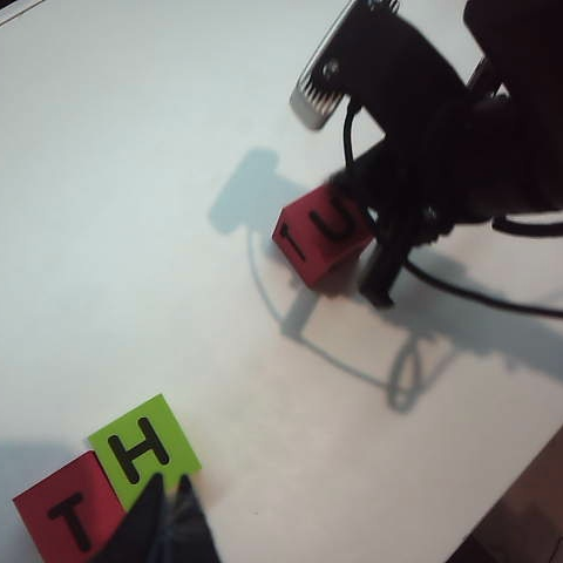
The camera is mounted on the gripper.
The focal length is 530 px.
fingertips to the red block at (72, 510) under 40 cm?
yes

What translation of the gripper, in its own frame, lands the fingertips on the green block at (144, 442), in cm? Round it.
left: 4 cm / down: 16 cm / forward: 17 cm

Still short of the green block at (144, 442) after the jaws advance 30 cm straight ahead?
no

